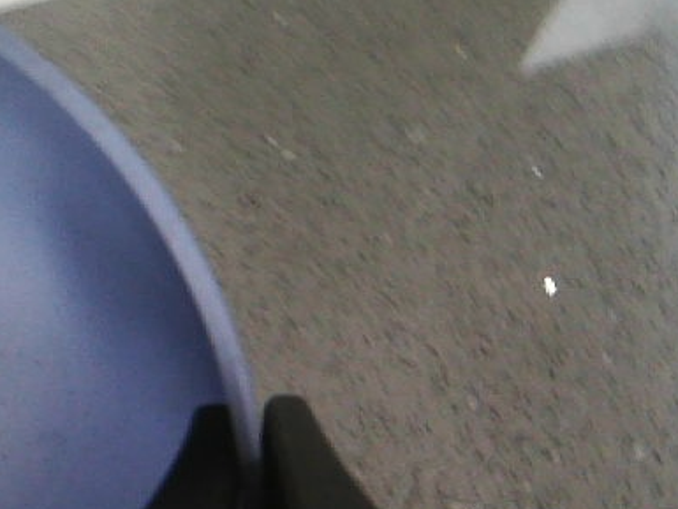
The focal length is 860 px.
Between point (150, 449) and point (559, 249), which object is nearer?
point (150, 449)

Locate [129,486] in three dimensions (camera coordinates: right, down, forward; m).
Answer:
(-0.037, 0.041, 0.151)

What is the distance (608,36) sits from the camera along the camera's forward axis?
1.480ft

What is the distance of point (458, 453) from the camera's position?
0.362m

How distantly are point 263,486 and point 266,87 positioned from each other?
33.6 centimetres

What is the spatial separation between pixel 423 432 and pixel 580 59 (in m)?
0.208

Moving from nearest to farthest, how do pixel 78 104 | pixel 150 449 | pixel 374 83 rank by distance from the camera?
pixel 78 104, pixel 150 449, pixel 374 83

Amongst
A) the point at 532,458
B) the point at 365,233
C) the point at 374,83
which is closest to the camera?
the point at 532,458

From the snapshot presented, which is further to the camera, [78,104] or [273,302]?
[273,302]

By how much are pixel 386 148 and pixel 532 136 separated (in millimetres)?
71

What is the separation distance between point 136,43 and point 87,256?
29.6 cm

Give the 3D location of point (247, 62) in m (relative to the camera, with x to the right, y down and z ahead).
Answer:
(-0.045, -0.095, 0.423)

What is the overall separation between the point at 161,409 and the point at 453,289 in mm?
256

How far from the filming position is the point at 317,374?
369 millimetres

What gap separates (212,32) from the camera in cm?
42.7

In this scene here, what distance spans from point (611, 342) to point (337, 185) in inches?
5.44

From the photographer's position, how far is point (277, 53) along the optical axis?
42.7cm

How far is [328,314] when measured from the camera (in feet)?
1.246

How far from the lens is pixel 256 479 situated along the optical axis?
0.340 ft

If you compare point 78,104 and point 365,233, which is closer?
point 78,104

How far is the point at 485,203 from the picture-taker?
40.9 cm

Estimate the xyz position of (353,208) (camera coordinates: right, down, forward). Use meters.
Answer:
(0.006, -0.021, 0.401)

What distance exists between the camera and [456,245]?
399 mm
